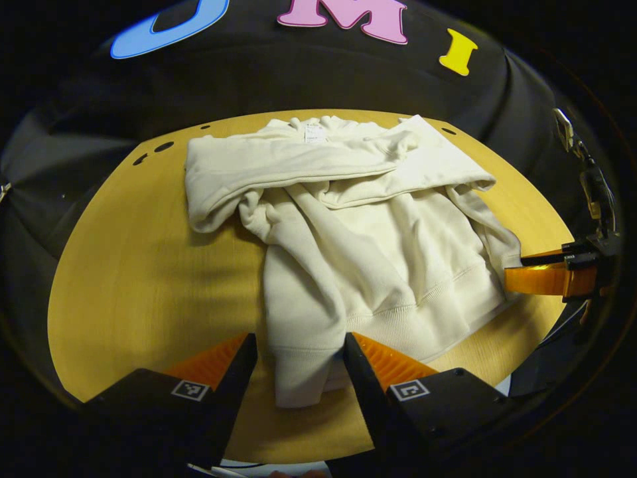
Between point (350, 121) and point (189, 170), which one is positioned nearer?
point (189, 170)

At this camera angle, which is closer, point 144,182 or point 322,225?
point 322,225

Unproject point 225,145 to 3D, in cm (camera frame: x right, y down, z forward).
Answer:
(-12.3, -14.7, 24.2)

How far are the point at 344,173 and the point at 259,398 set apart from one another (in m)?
0.220

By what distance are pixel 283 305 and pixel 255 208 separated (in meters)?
0.095

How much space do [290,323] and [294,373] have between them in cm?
3.8

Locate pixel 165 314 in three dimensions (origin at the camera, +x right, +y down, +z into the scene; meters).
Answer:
(-0.126, 0.072, 0.133)

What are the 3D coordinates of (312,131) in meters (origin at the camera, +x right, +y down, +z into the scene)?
(-0.006, -0.223, 0.341)

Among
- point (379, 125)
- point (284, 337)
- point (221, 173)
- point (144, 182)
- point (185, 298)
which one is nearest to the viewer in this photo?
point (284, 337)

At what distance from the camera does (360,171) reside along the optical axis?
0.653 feet

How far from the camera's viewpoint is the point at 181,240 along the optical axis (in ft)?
0.613

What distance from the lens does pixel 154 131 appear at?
397mm

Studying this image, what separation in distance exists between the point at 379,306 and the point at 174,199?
0.912 feet

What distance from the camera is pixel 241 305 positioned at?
0.484 feet

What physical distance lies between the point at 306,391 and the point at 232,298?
3.82 inches

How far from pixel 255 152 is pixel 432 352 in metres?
0.298

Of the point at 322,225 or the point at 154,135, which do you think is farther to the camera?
the point at 154,135

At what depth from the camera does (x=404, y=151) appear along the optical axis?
237 mm

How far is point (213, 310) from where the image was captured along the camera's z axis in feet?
0.466

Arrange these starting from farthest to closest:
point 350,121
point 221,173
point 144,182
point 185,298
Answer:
point 350,121
point 144,182
point 221,173
point 185,298

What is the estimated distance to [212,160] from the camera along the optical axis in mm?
211

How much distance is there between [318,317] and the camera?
130 millimetres

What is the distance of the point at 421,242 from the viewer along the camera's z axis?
0.176 m
